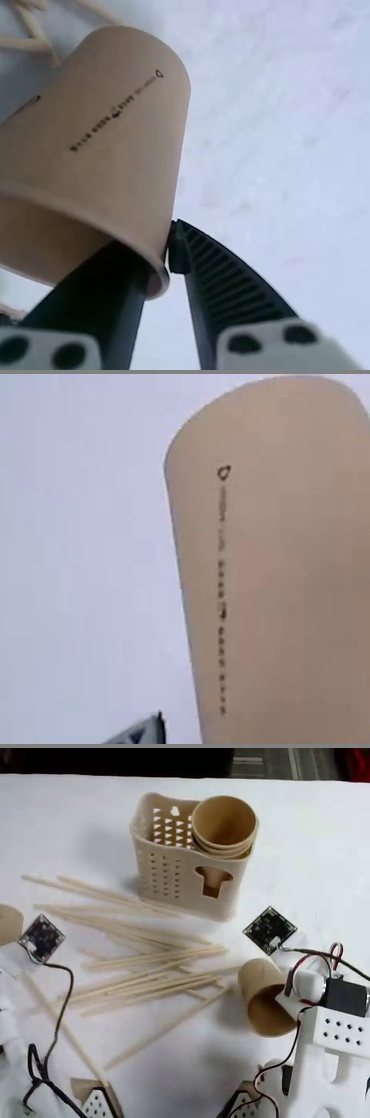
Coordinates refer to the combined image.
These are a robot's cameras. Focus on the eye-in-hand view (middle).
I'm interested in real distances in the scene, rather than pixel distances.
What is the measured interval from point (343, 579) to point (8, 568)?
27.1cm

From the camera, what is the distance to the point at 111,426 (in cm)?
28.1

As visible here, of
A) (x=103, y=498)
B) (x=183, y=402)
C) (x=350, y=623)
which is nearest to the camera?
(x=350, y=623)

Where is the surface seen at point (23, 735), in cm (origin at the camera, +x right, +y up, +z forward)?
(-8.3, -9.1, 35.5)

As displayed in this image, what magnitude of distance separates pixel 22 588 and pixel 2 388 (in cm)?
10.1

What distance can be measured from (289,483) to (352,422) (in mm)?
26

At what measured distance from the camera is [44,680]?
33.3 cm

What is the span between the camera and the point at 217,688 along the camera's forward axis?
0.123 m

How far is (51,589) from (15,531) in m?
0.045

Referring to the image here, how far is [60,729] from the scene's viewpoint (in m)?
0.322

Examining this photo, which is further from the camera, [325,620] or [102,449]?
[102,449]

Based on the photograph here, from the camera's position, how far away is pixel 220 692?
0.122m

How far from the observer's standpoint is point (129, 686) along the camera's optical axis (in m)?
0.274

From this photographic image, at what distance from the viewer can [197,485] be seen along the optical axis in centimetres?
14.9

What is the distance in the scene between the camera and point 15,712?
0.361 m

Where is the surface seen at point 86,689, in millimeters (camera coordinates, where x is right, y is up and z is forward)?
(-43, -57, 301)

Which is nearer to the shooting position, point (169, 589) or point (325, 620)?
point (325, 620)
